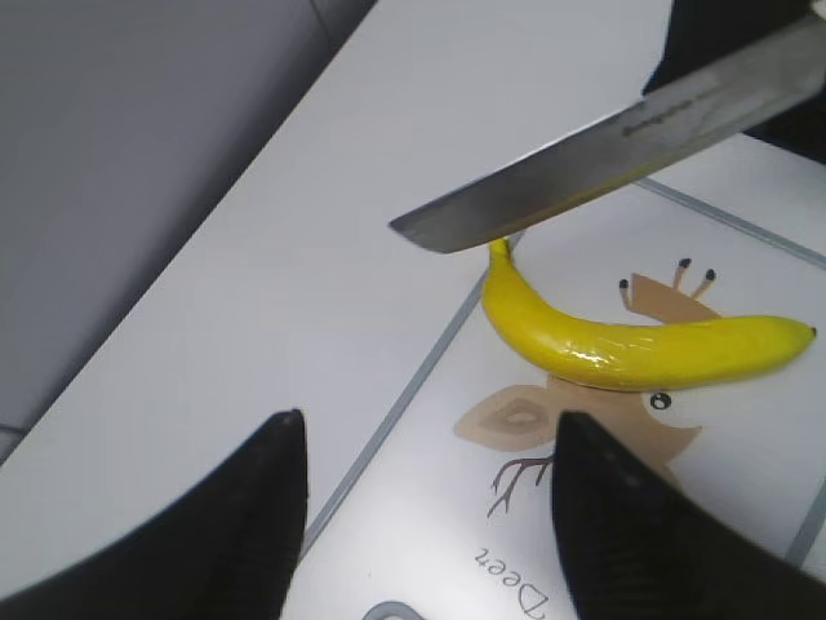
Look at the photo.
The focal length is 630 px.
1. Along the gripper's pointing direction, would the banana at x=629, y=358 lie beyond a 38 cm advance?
No
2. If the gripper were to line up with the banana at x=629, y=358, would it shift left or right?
right
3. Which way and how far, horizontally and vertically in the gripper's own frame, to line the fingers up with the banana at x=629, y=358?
Right 11.1 cm; down 8.1 cm
